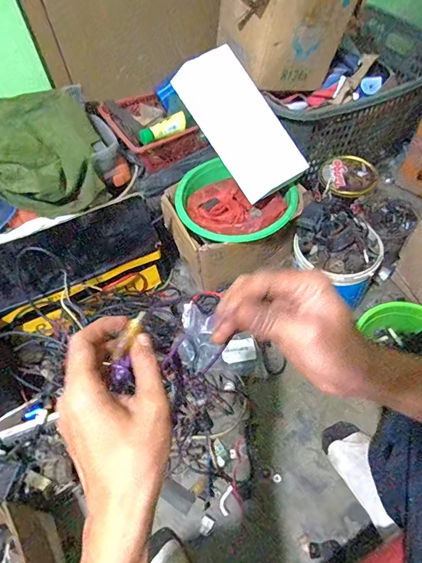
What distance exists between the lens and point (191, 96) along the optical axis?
0.838m

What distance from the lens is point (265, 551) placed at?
2.143ft

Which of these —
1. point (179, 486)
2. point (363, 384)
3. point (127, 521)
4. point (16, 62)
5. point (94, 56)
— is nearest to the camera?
point (127, 521)

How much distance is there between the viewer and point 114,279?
0.886 meters

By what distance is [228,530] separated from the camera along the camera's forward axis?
0.677 meters

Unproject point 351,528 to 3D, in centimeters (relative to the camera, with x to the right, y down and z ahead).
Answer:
(25.1, 44.0, 66.8)

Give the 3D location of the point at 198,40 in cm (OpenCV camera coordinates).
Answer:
(-3.1, -61.4, 95.5)

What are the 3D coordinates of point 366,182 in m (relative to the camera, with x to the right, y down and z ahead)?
(0.396, -0.251, 0.956)

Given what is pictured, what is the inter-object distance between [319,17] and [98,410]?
0.899 m

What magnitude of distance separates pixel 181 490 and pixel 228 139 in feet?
2.412

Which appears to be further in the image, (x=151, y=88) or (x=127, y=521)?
(x=151, y=88)

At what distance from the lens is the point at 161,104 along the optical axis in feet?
3.403

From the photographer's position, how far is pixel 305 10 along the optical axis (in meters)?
0.777

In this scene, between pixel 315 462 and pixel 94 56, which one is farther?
pixel 94 56

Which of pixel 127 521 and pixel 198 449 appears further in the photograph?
pixel 198 449

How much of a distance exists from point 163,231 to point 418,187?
73.9 centimetres

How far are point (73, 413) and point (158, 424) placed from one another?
55 mm

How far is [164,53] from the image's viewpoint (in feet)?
3.163

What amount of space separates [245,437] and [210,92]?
74.8 centimetres

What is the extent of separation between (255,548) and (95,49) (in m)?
1.127

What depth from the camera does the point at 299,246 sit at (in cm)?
79.6

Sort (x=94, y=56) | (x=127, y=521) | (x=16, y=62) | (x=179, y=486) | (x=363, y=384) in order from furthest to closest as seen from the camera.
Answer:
(x=94, y=56) > (x=16, y=62) > (x=179, y=486) > (x=363, y=384) > (x=127, y=521)

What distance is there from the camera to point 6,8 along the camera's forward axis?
2.437ft
